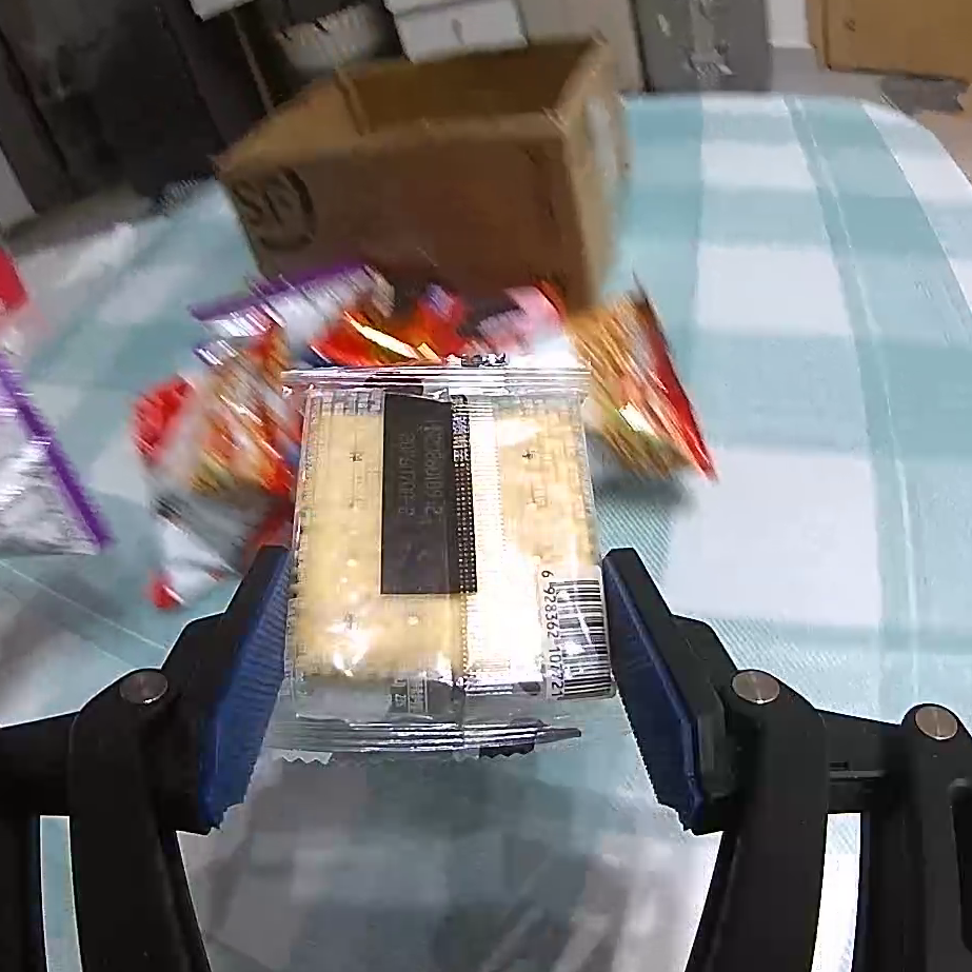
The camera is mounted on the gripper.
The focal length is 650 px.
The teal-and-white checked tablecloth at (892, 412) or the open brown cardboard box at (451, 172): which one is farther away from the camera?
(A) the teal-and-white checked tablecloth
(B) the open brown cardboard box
B
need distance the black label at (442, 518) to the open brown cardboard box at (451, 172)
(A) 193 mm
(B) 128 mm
A
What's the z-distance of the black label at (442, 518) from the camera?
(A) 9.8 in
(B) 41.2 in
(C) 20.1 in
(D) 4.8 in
D
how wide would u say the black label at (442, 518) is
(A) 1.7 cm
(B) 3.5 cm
A
